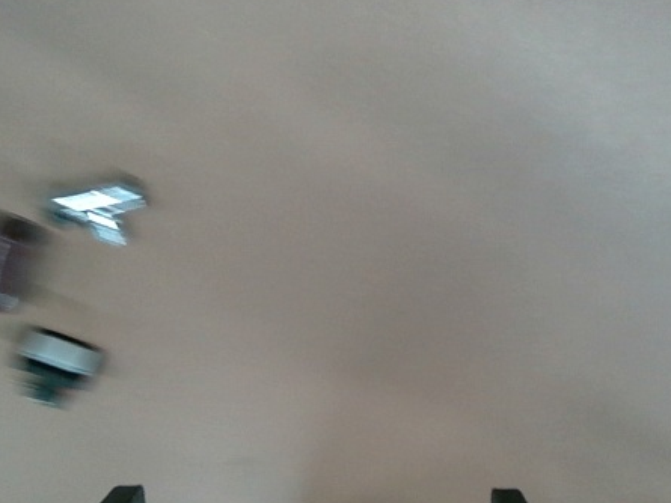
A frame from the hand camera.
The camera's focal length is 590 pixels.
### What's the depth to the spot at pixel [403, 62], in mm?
Looks like 362 millimeters.

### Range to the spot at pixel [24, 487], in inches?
About 20.1 inches from the camera.

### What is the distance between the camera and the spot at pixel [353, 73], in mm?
That's 364 millimeters.

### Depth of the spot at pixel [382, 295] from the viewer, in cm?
The camera is 43.9 centimeters from the spot at pixel [382, 295].

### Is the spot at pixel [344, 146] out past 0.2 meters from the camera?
Yes

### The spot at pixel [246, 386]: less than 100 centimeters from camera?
Yes

